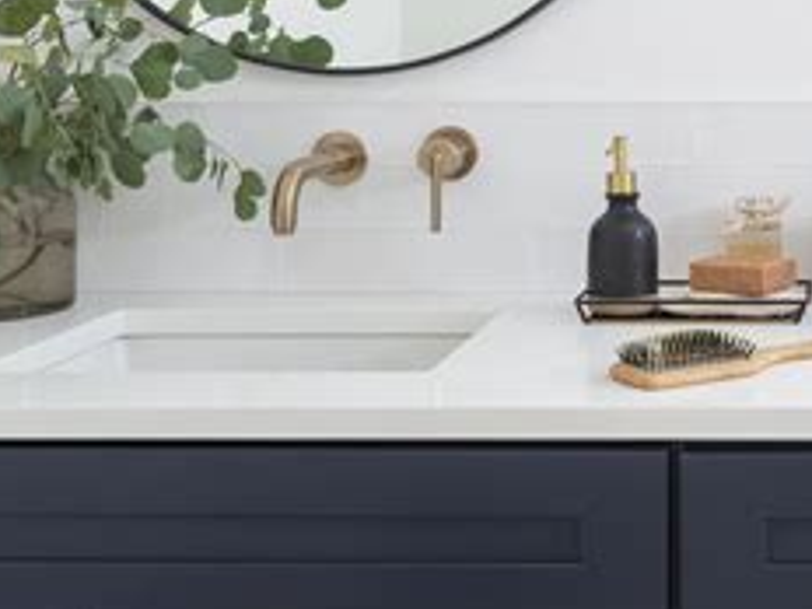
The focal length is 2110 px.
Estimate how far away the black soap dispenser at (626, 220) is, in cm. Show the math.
Endpoints: (624, 136), (619, 305)
Actual size ≈ 19.1 cm
Apparent size = √((624 - 619)² + (305 - 136)²) = 169 px
Depth = focal length × actual size / apparent size = 2110 × 19.1 / 169 = 238.5 cm
